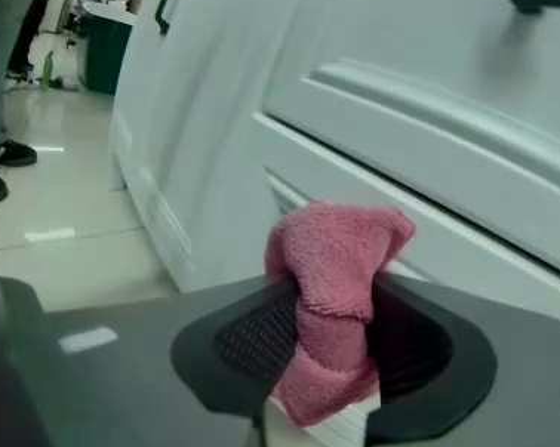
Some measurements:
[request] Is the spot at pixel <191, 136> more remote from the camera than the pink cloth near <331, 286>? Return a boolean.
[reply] True
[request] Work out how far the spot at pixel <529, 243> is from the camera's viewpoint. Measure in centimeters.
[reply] The camera is 6.2 cm from the spot at pixel <529, 243>.
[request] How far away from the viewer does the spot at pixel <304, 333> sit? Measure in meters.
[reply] The camera is 0.104 m from the spot at pixel <304, 333>.
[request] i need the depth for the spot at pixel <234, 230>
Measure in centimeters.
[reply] The spot at pixel <234, 230> sits about 19.5 cm away.
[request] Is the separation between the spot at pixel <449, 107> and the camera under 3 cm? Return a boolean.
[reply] False
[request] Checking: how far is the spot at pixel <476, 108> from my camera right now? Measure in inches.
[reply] It's roughly 2.6 in from the lens.
